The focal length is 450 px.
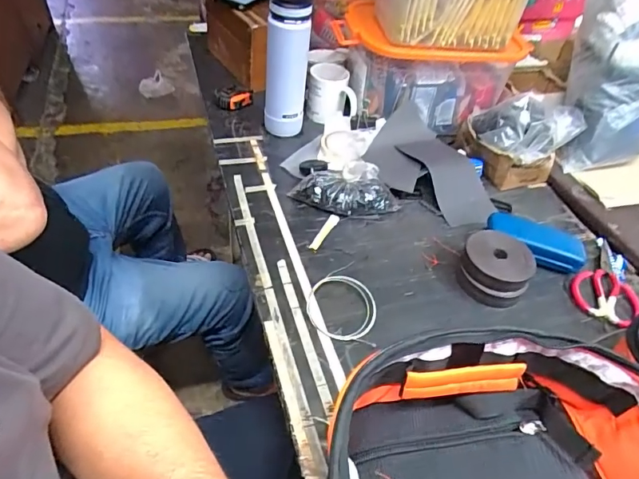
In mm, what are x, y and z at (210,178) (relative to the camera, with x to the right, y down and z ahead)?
(-495, -277, 2022)

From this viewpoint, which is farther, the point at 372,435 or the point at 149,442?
the point at 372,435

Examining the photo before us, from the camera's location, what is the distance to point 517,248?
644 millimetres

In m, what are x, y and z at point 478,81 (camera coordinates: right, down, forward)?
(0.300, -0.300, 0.843)

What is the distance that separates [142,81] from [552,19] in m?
2.262

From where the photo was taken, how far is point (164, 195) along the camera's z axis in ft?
3.872

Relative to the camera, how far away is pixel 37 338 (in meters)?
0.294

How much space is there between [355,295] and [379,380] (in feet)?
0.557

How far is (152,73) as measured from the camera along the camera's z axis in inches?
103.98

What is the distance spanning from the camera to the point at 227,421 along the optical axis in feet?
1.927

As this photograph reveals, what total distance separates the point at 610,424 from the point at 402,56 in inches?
24.79

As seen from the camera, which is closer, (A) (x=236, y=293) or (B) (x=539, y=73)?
(A) (x=236, y=293)

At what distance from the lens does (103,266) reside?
842mm

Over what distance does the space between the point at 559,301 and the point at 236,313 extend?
575mm

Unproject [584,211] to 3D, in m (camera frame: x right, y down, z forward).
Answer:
(0.474, -0.051, 0.798)

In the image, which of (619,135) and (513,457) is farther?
(619,135)

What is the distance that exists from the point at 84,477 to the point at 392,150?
70.4cm

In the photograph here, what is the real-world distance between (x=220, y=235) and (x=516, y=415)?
1433mm

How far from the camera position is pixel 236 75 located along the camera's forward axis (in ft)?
3.356

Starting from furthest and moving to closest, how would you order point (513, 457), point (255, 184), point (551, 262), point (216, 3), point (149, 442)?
1. point (216, 3)
2. point (255, 184)
3. point (551, 262)
4. point (513, 457)
5. point (149, 442)

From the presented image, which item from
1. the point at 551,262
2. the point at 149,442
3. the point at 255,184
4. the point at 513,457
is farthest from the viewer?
the point at 255,184

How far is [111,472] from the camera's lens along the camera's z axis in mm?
305

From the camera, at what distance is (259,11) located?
0.883 meters
